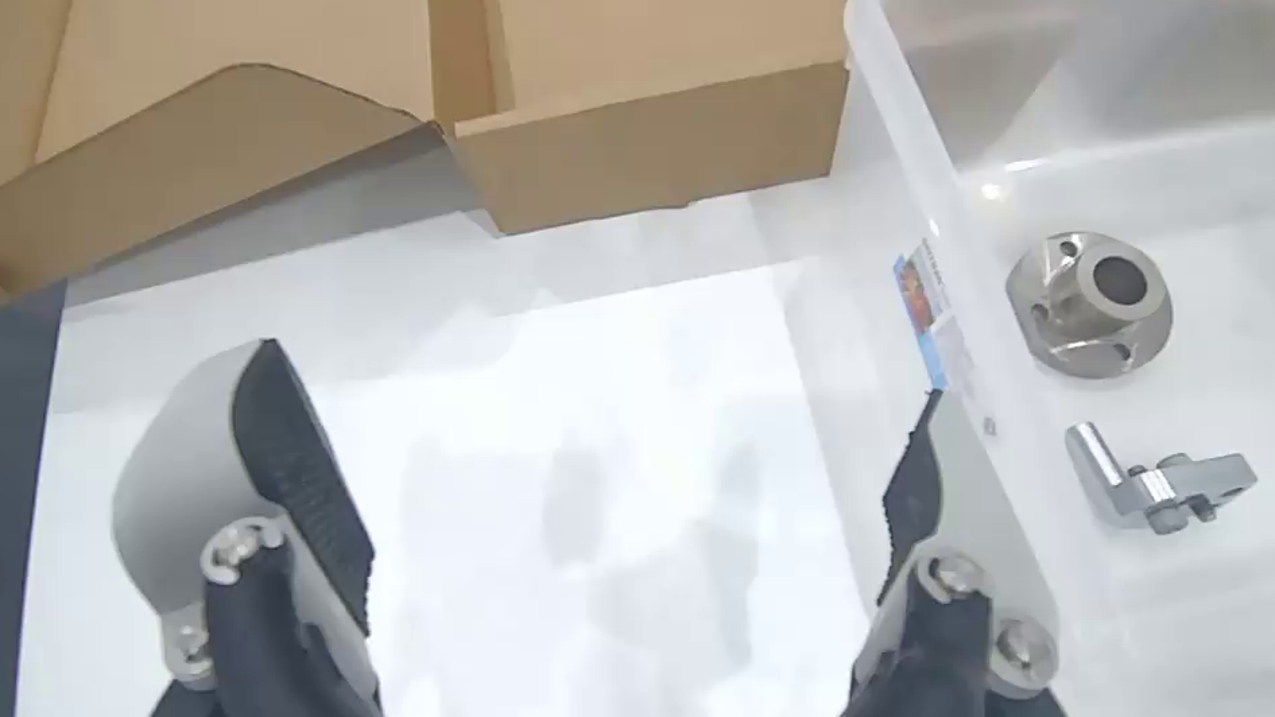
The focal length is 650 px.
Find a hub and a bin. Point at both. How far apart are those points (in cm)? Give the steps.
Hub: pixel (1091, 305), depth ≈ 21.7 cm
Bin: pixel (892, 53), depth ≈ 16.8 cm
Gap across the image ≈ 11.3 cm
Depth gap = 21.7 − 16.8 = 4.9 cm
Straight-line distance = √(gap across the image² + depth gap²) = √(11.3² + 4.9²) = 12.3 cm
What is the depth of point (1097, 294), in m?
0.216
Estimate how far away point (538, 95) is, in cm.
28.3
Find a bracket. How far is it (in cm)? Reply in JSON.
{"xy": [1158, 489], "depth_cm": 19.5}
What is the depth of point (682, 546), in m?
0.222
